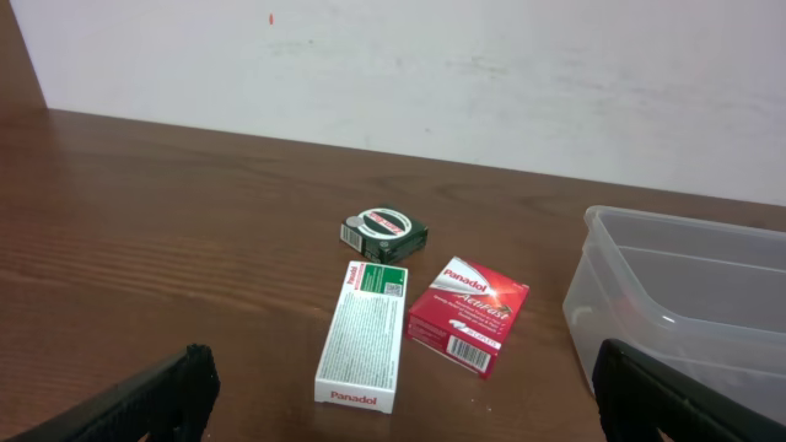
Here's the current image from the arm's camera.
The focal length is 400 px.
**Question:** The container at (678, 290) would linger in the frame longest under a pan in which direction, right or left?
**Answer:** Right.

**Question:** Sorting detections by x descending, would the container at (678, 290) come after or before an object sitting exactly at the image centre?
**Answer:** Before.

